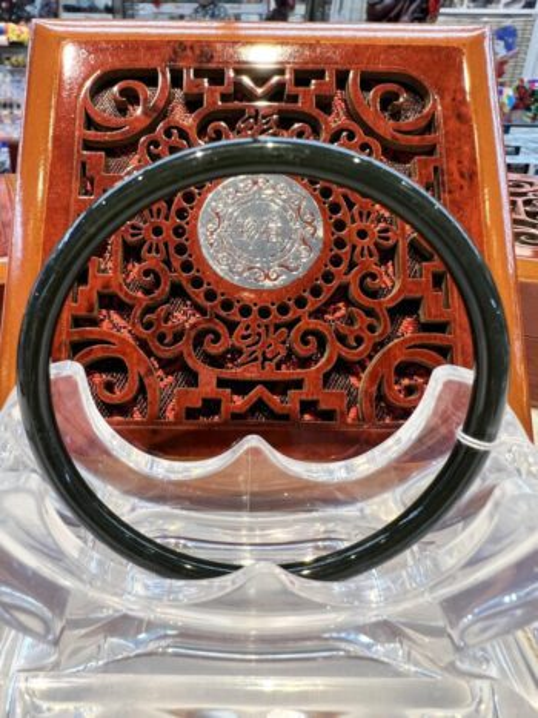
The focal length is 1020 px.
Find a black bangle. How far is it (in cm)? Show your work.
Location: (231, 166)
Endpoints: (19, 355), (503, 328)
Span in pixels = √((503 − 19)² + (355 − 328)²) = 485 px
Physical span ≈ 7.4 cm
Depth = focal length × physical span / span in pixels = 1020 × 7.4 / 485 = 15.6 cm
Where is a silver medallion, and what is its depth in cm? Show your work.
Location: (260, 231)
Endpoints: (199, 225), (322, 237)
Span in pixels = √((322 − 199)² + (237 − 225)²) = 124 px
Physical span ≈ 2.7 cm
Depth = focal length × physical span / span in pixels = 1020 × 2.7 / 124 = 22.2 cm
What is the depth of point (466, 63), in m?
0.226
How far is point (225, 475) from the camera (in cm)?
20.0
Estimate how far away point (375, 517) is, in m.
0.196
